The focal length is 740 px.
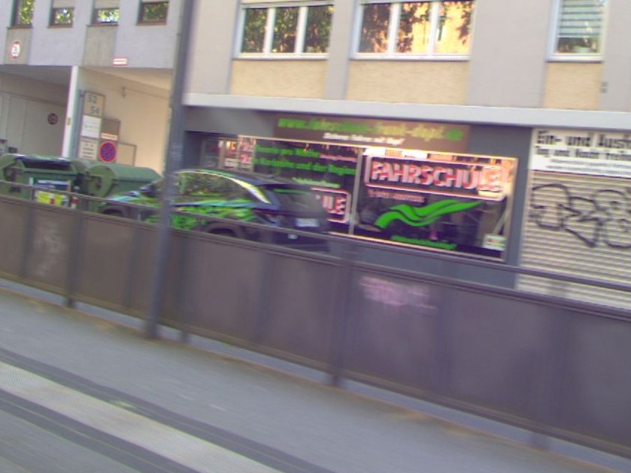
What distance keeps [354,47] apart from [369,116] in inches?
63.0

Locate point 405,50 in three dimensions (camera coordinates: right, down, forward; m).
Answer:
(2.26, -4.45, 18.09)

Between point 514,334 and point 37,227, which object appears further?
point 37,227

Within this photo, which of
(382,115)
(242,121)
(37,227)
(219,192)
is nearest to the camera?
(37,227)

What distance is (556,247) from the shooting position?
1317cm

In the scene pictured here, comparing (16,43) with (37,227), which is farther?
(16,43)

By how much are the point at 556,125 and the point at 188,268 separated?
9173mm

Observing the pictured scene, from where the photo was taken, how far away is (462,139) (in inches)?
566

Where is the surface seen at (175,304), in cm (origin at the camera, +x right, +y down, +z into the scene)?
(-105, 49, 584)

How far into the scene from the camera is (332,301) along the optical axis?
16.3 ft

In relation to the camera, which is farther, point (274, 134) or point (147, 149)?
point (147, 149)

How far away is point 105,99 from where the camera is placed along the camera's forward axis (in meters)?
22.6

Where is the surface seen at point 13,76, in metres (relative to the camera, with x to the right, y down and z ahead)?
(-10.39, -5.38, 27.06)

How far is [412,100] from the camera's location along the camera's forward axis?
15.0 metres

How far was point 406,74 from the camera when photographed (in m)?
15.1

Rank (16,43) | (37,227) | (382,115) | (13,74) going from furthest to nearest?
(13,74) > (16,43) > (382,115) > (37,227)

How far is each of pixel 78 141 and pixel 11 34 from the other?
15.0 feet

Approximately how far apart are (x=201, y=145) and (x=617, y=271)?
11.2 m

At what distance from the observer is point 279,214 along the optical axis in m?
11.4

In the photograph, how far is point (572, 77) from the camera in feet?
42.4

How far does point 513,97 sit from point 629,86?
2165 millimetres

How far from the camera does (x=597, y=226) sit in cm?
1272

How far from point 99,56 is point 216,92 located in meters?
4.89
